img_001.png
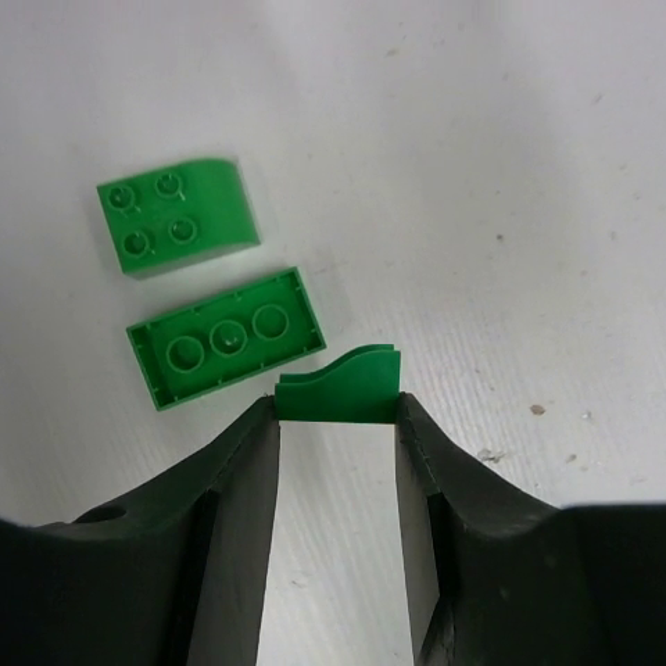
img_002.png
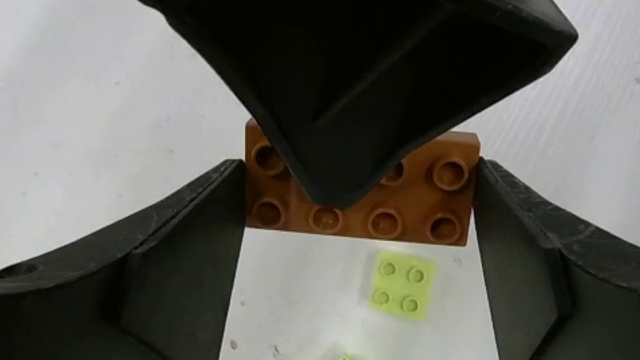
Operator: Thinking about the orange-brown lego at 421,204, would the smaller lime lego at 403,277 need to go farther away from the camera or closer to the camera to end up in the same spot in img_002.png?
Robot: closer
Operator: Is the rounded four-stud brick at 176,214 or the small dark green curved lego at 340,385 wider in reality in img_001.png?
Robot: the rounded four-stud brick
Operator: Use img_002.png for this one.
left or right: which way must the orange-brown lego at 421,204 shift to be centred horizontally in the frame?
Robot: left
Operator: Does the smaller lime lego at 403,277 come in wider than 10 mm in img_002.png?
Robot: yes
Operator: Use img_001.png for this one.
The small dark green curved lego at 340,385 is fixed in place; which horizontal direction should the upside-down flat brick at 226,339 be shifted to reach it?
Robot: right
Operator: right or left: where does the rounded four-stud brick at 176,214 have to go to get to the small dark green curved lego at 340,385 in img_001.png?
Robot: right
